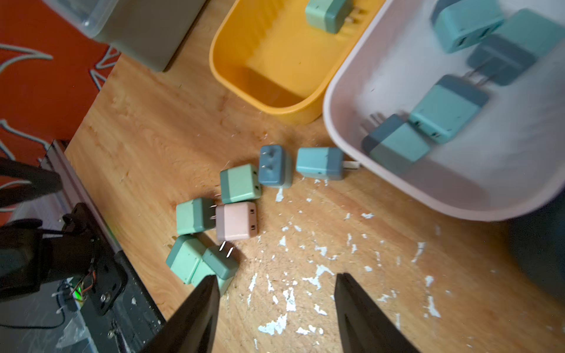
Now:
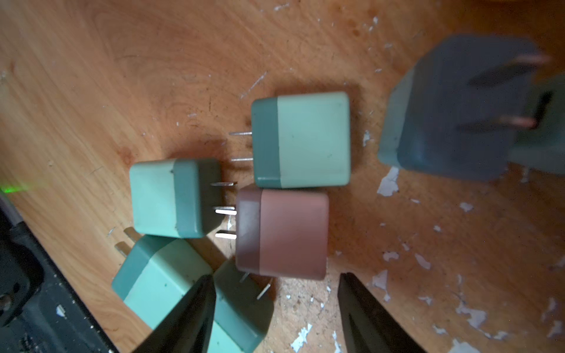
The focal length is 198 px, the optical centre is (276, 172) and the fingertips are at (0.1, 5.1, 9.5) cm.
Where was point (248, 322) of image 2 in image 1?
[223, 265]
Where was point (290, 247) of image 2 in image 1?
[235, 224]
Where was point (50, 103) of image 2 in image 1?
[142, 186]
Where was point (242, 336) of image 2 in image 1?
[220, 271]
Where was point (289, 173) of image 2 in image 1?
[233, 196]
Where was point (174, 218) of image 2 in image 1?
[192, 222]
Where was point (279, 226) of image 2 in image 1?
[231, 215]
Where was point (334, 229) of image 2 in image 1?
[261, 220]
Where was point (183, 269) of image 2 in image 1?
[196, 247]
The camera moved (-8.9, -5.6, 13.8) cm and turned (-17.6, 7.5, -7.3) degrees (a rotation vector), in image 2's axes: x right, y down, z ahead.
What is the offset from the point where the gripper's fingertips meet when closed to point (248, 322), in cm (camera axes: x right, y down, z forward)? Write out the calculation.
In image 1: (223, 265)
Lens distortion: small
Without the rotation = (223, 265) rotated by (17.6, -7.5, 7.3) degrees = (192, 192)
Shift in y = 192 - 322 = -130 px
Pixels from centre = 192 - 172 = 20 px
Depth = (focal length × move down - pixels from centre × move ahead) / shift = (198 × (-5.6) - 20 × 13.8) / (-130) = (-1108.8 - 276) / (-130) = -1384.8 / (-130) = 10.7 cm
Right of the camera ≈ -1.5 cm
Down from the camera ≈ 7.6 cm
From the fingertips = (right, down, depth) - fingertips = (-1.5, 7.6, 10.7) - (0.1, 5.1, 9.5) = (-1.6, 2.5, 1.2) cm
If I closed now, would that point be between the fingertips? no
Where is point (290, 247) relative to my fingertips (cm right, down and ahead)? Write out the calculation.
In image 1: (235, 224)
Lens distortion: small
Without the rotation = (235, 224) rotated by (17.6, -7.5, 7.3) degrees = (206, 156)
Shift in y = 156 - 247 = -91 px
Pixels from centre = 156 - 172 = -16 px
Depth = (focal length × move down - pixels from centre × move ahead) / shift = (198 × (-5.6) - (-16) × 13.8) / (-91) = (-1108.8 - (-220.8)) / (-91) = -888 / (-91) = 9.8 cm
Right of the camera ≈ 0.7 cm
Down from the camera ≈ 3.5 cm
From the fingertips = (right, down, depth) - fingertips = (0.7, 3.5, 9.8) - (0.1, 5.1, 9.5) = (0.6, -1.6, 0.3) cm
If I closed now, would that point be between the fingertips? maybe
